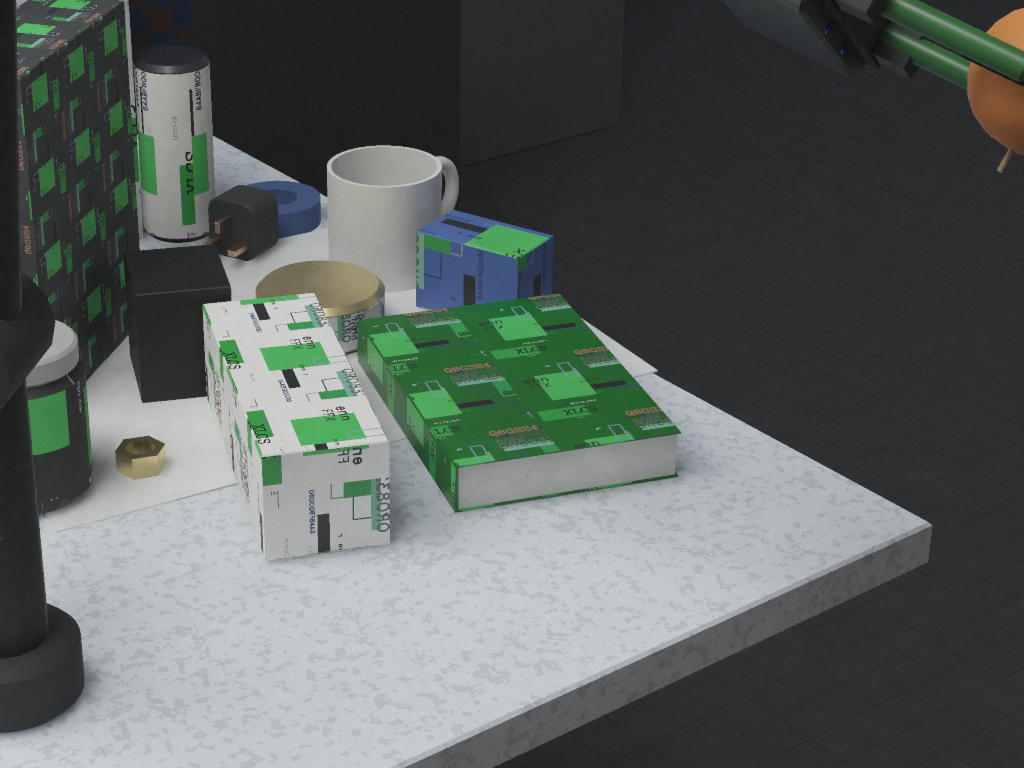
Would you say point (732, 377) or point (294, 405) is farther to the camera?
point (732, 377)

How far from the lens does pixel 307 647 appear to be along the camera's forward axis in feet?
3.65

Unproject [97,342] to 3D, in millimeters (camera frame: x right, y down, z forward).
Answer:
(-264, -26, 1378)

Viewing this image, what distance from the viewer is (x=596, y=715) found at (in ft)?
3.63

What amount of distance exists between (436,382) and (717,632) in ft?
0.86

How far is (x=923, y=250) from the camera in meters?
3.44

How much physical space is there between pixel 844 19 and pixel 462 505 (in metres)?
0.46

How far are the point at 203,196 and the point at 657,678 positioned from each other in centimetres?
60.0

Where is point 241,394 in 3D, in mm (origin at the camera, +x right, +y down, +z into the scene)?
(-152, 6, 1215)

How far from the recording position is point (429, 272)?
4.789 feet

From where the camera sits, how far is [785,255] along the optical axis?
3415 mm

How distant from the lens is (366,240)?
1482 millimetres

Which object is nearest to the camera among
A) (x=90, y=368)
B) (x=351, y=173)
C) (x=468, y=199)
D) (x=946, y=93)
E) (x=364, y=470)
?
(x=364, y=470)

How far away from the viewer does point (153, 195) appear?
1.55m

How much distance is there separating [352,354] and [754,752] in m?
1.00

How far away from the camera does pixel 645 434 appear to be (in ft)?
4.13

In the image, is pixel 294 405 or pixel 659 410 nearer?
pixel 294 405
